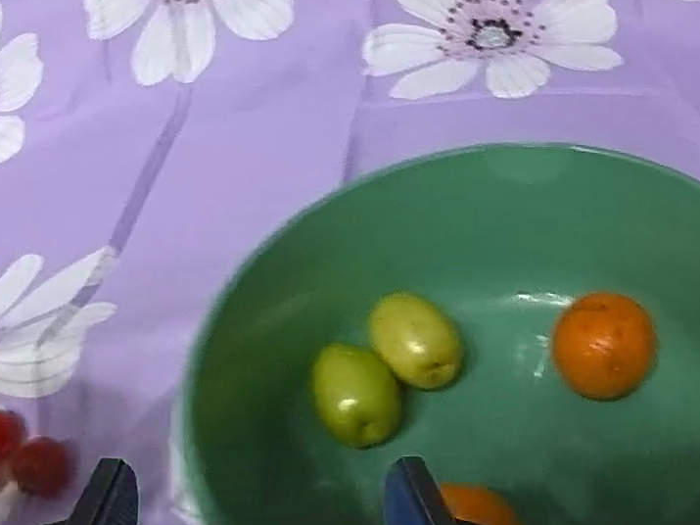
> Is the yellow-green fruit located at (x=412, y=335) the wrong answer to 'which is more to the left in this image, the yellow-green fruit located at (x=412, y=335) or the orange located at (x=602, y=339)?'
No.
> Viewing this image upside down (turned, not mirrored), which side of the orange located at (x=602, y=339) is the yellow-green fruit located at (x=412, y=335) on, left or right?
Right.
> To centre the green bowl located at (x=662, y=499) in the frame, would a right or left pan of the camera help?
Right.
